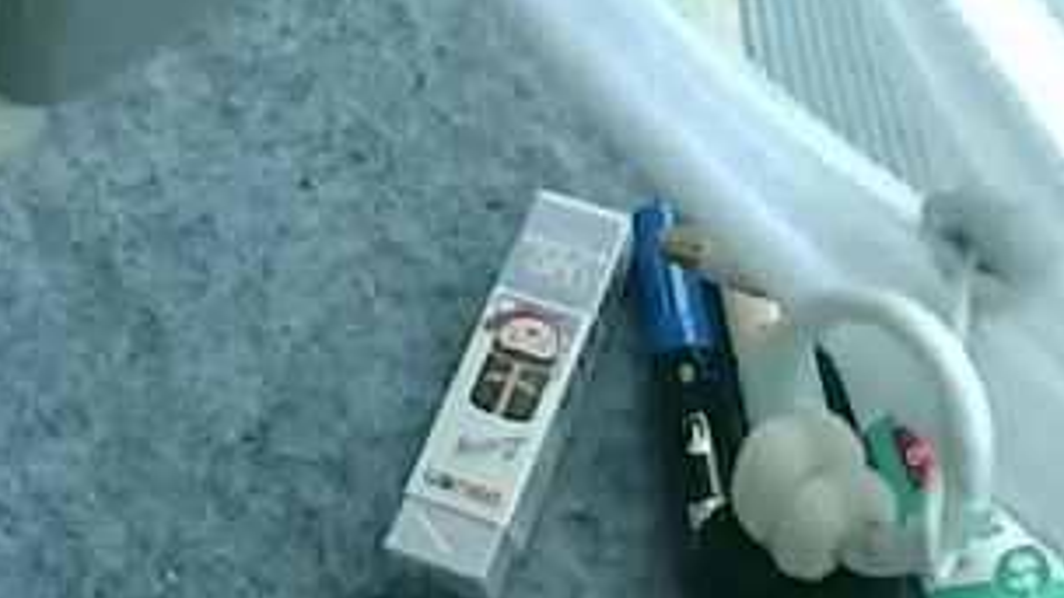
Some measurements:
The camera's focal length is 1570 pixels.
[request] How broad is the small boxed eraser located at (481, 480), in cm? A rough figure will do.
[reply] 2 cm
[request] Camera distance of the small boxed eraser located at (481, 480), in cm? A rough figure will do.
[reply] 22 cm
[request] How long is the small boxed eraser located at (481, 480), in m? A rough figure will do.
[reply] 0.06 m
